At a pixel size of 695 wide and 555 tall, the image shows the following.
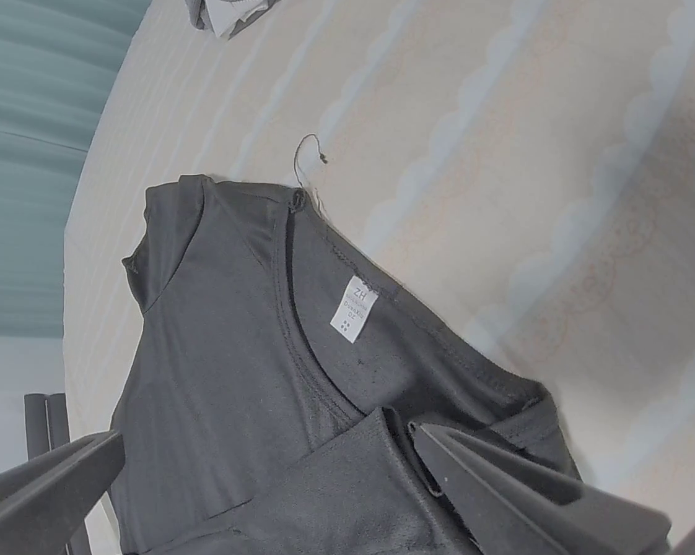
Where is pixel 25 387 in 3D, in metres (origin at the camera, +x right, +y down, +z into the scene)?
(-2.233, 0.828, 1.467)

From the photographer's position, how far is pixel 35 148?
97.7 centimetres

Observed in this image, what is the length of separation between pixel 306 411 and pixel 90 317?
0.68 meters

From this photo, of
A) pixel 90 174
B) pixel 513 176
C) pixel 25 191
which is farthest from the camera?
pixel 25 191

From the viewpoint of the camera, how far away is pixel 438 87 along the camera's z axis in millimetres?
165

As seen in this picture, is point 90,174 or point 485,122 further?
point 90,174

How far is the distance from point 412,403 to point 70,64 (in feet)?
5.47

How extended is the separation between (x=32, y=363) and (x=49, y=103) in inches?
76.58

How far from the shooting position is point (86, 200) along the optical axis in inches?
32.13

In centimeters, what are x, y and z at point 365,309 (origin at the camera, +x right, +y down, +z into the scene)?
(1.0, 1.7, 17.4)

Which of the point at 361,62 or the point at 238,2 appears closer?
the point at 361,62

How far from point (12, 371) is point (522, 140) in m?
2.87

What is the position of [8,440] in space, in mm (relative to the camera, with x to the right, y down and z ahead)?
(-2132, 1124, 1186)

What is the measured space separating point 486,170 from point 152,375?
1.207 ft

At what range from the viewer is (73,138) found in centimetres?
107.0

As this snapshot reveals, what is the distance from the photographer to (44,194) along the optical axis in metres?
1.14

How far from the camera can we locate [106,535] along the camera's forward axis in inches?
16.90

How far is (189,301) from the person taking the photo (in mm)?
279

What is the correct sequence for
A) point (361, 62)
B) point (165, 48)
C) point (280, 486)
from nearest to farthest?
point (280, 486)
point (361, 62)
point (165, 48)

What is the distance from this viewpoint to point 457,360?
0.477 ft

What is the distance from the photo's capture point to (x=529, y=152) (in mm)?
138

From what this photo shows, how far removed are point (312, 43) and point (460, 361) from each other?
0.25 metres
